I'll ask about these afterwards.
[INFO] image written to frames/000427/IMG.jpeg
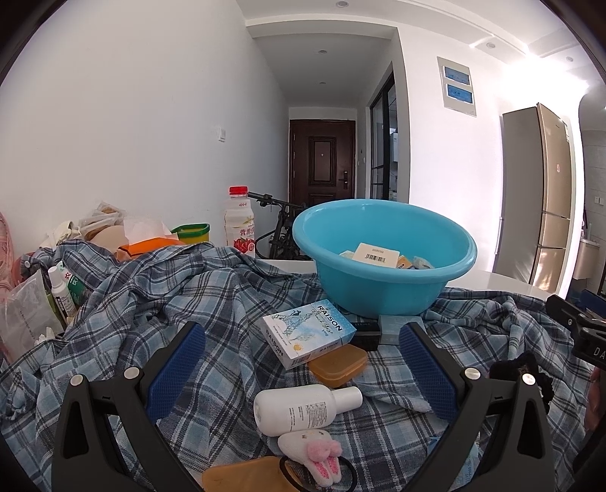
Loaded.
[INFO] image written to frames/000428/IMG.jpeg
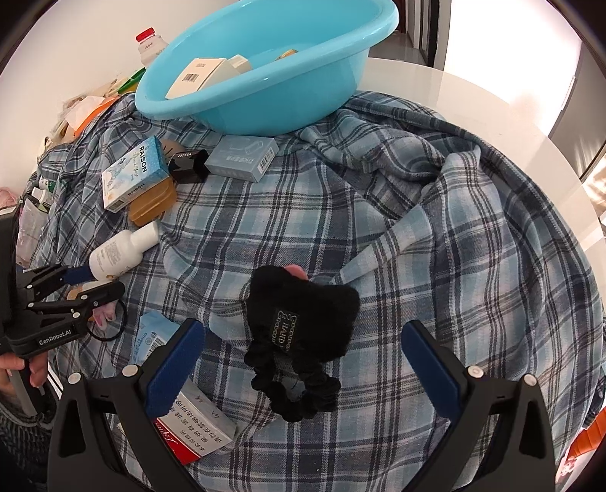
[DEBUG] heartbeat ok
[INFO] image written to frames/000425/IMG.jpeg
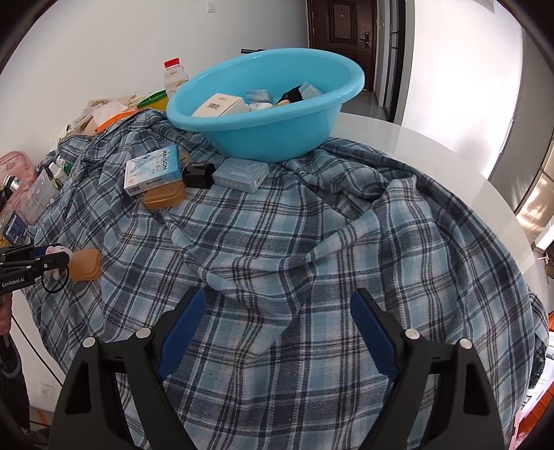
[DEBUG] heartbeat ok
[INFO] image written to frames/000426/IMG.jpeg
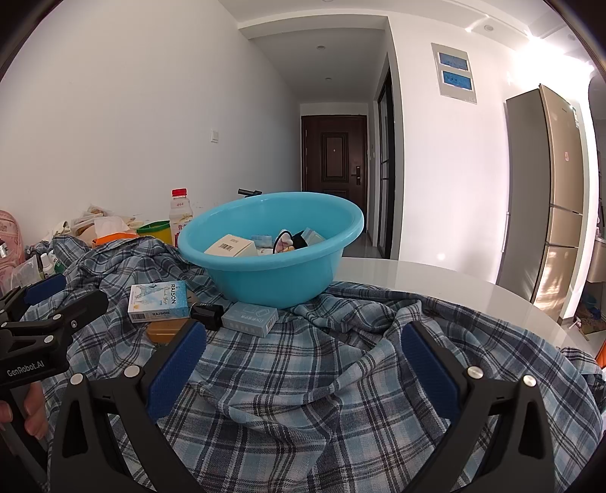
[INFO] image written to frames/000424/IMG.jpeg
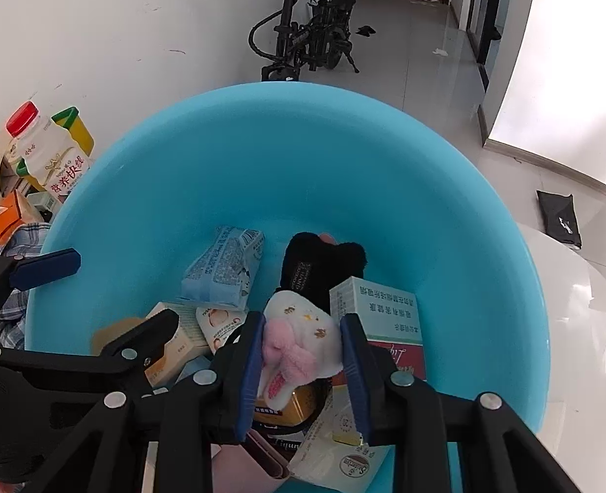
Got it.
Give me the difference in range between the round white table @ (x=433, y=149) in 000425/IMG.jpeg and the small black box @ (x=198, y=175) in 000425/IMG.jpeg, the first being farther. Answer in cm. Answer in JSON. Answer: {"answer_cm": 7.7}
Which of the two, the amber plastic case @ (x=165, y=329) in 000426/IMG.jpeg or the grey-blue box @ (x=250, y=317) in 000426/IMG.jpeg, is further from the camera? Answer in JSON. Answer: {"answer": "grey-blue box"}
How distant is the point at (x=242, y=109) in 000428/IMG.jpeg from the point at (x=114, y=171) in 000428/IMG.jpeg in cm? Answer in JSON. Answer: {"answer_cm": 17.7}
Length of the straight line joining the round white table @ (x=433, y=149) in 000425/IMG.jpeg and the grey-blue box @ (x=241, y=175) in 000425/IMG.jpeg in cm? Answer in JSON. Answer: {"answer_cm": 41.2}
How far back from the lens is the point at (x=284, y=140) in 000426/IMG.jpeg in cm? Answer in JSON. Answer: {"answer_cm": 293.7}
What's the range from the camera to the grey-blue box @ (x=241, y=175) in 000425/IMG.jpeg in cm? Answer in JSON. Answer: {"answer_cm": 26.6}
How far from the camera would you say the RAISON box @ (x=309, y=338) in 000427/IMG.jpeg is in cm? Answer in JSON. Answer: {"answer_cm": 21.6}
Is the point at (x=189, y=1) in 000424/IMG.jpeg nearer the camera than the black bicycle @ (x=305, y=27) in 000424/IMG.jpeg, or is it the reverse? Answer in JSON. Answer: {"answer": "point at (x=189, y=1) in 000424/IMG.jpeg"}
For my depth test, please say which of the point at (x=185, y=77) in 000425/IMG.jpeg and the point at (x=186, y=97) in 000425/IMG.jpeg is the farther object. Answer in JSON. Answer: {"answer": "point at (x=185, y=77) in 000425/IMG.jpeg"}
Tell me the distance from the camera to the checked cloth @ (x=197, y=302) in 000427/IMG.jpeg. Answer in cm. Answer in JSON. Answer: {"answer_cm": 27.6}
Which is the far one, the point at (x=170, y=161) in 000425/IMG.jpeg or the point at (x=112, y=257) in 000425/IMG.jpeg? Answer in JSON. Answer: {"answer": "point at (x=170, y=161) in 000425/IMG.jpeg"}
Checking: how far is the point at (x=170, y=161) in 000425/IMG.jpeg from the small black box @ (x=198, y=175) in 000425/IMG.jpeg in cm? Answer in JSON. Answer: {"answer_cm": 4.8}
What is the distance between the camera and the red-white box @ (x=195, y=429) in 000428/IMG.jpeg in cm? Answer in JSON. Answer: {"answer_cm": 10.6}
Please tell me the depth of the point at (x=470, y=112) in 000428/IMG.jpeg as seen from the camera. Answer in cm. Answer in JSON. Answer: {"answer_cm": 23.2}
